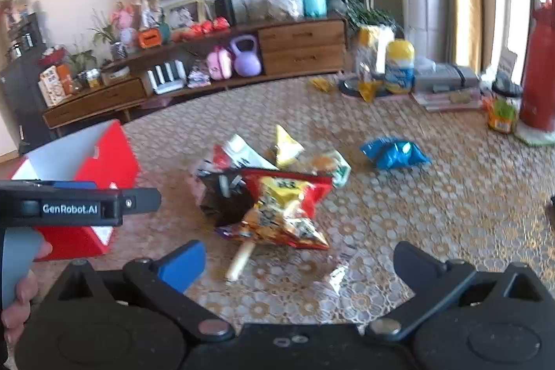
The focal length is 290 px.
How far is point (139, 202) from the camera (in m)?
0.20
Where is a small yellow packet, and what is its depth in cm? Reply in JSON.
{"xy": [286, 143], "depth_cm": 41.9}
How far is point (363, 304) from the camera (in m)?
0.25
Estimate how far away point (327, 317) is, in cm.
24.4
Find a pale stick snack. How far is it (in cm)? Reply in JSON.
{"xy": [238, 263], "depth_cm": 29.3}
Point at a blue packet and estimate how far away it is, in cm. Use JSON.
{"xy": [393, 153], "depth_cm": 37.0}
